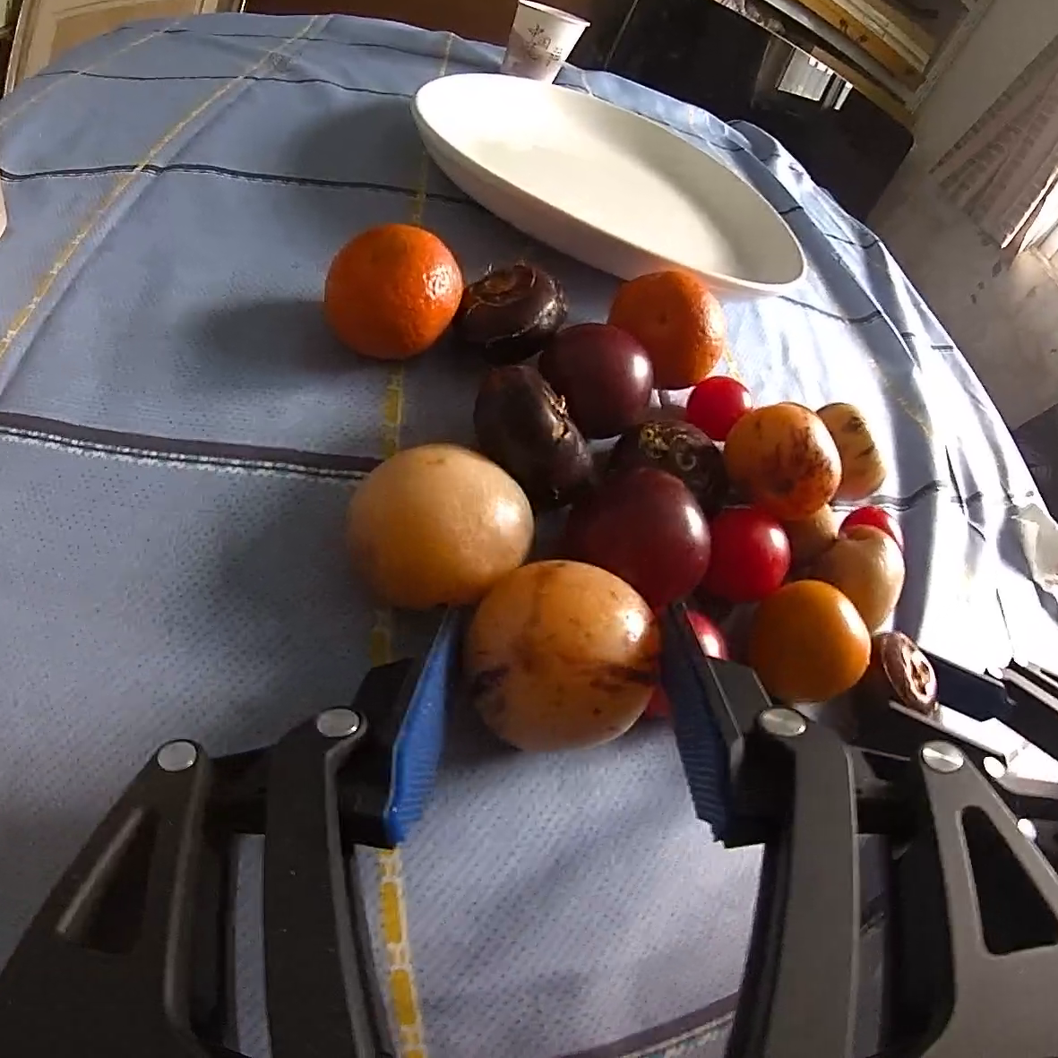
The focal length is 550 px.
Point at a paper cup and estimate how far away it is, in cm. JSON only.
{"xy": [544, 40], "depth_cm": 39.4}
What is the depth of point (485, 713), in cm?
11.0
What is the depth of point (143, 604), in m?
0.106
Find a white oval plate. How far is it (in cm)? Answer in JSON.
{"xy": [610, 182], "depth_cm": 33.4}
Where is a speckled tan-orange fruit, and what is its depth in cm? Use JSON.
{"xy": [562, 654], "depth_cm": 10.5}
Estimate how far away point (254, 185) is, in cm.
20.8
